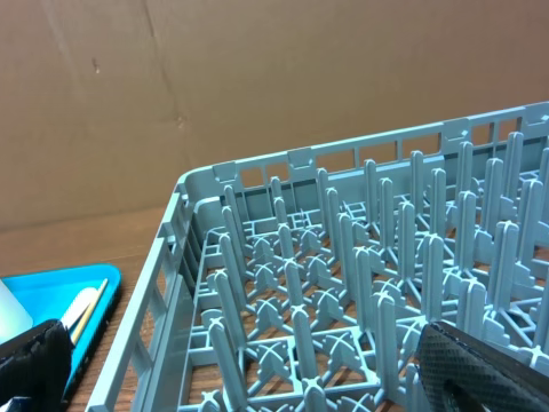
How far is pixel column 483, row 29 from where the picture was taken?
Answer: approx. 53.1 cm
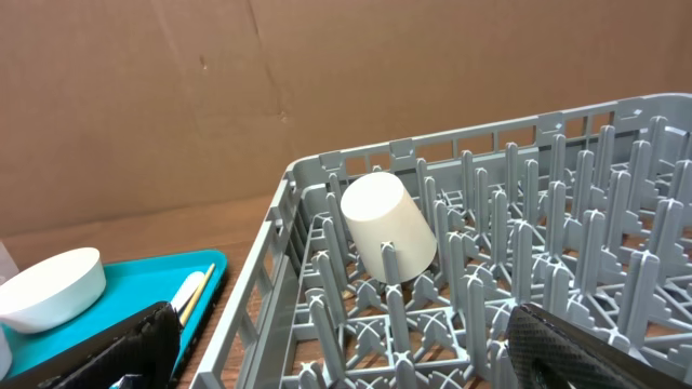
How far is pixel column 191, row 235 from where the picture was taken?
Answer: approx. 56.7 cm
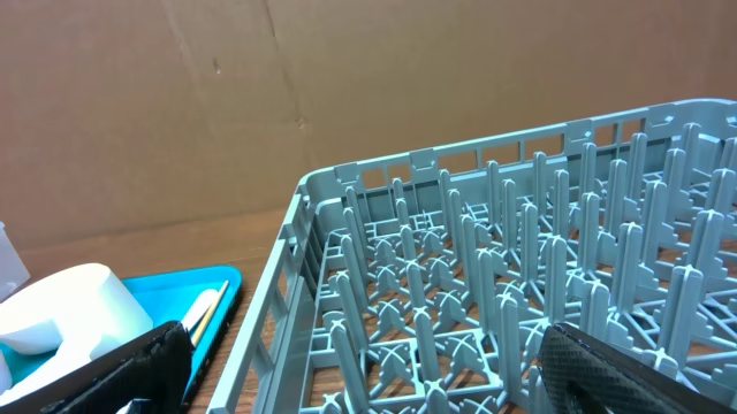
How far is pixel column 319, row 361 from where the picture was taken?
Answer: approx. 31.3 cm
